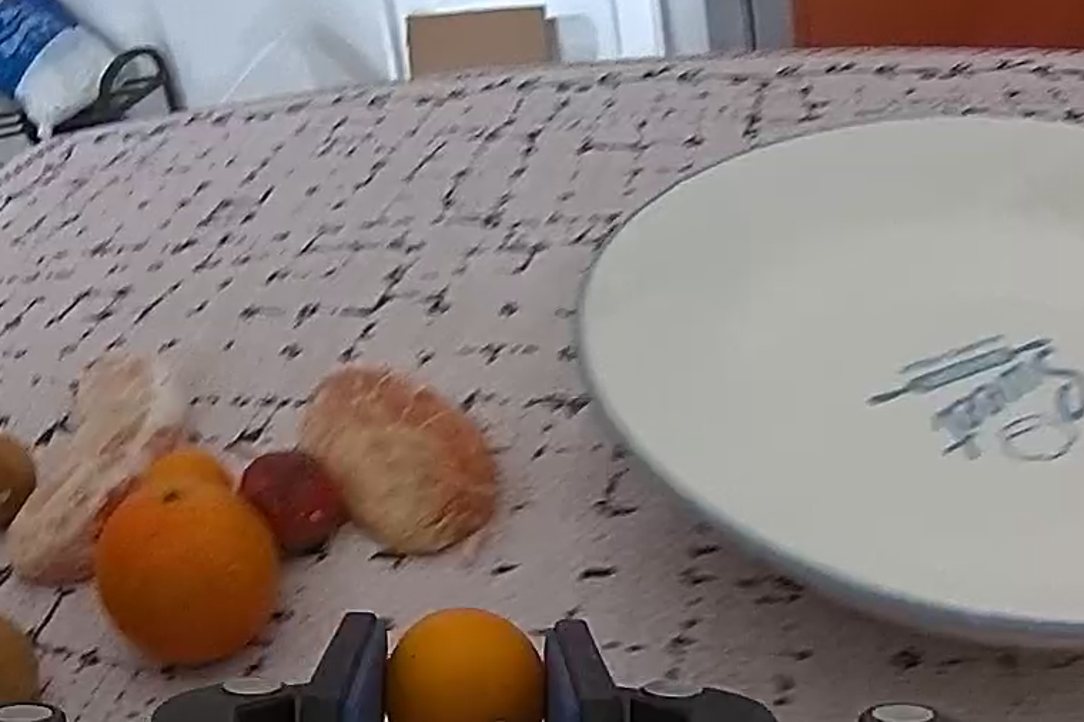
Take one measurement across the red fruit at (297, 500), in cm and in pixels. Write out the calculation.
Physical span ~ 2.5 cm
Opposite edges: (263, 455), (327, 540)
Span in the image = sqrt((327 - 263)**2 + (540 - 455)**2) = 106 px
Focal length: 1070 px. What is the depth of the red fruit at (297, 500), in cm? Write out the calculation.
Depth = focal length * physical span / span in the image = 1070 * 2.5 / 106 = 25.2 cm
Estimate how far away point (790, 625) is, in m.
0.201
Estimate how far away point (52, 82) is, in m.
1.802
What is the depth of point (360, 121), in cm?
50.1
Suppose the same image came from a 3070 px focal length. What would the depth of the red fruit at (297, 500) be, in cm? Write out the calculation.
Depth = focal length * physical span / span in the image = 3070 * 2.5 / 106 = 72.4 cm
